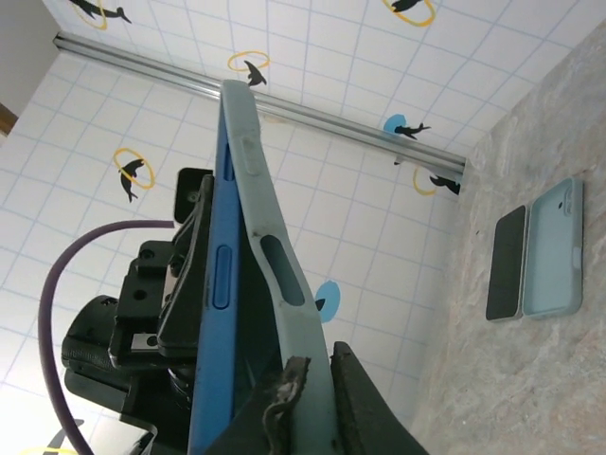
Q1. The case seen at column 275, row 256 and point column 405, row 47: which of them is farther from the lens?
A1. Point column 405, row 47

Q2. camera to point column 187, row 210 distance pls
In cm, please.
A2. About 24.1 centimeters

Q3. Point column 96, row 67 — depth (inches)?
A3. About 32.9 inches

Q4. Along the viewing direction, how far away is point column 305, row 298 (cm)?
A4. About 8.8 centimeters

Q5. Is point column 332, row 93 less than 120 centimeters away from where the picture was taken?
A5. Yes

